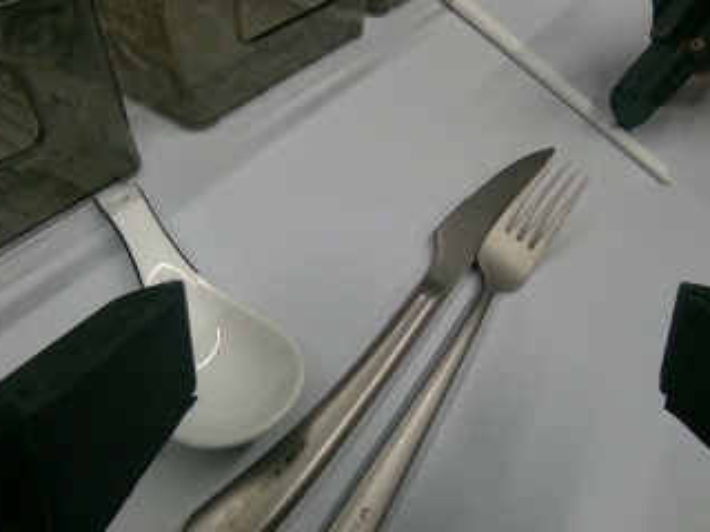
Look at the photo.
**If you measured from the camera, would the point at (597, 165) or the point at (467, 402) be closer?**
point at (467, 402)

**Need to know the nearer one: the point at (187, 253) or the point at (688, 293).**
point at (688, 293)

**From this vantage point, how far off is the point at (36, 105) in centimeters? Just the number.**
16.9

**What's the camera's distance to the point at (558, 344) in centimeters? Just the number.**
17.3

